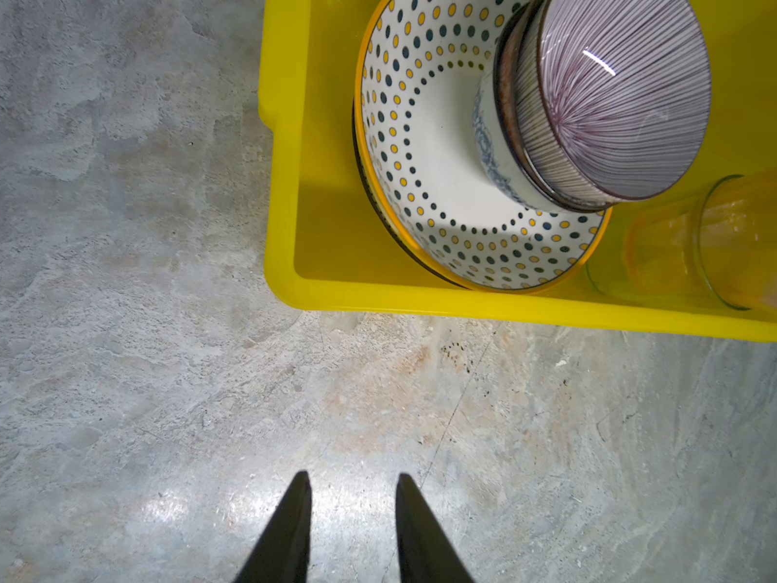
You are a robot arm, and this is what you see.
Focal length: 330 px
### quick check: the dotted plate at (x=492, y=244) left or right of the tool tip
right

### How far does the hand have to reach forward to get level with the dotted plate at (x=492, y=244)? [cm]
16.6 centimetres

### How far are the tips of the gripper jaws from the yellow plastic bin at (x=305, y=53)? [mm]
161 millimetres

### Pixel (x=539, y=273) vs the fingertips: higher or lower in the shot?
higher

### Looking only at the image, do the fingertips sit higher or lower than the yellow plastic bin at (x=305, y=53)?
lower

